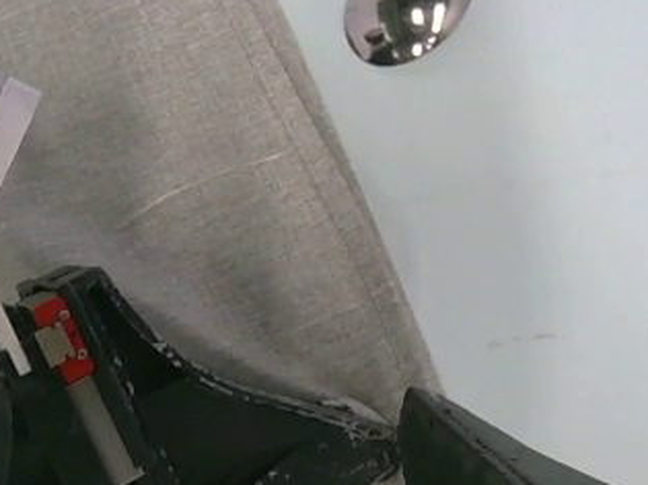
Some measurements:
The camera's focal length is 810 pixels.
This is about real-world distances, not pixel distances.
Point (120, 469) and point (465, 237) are 7 inches apart.
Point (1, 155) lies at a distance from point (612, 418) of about 9 inches.
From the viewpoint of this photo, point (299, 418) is 9 inches away.
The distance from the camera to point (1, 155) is 7 inches.
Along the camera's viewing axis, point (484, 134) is 12 inches out.
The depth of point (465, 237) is 12 inches.
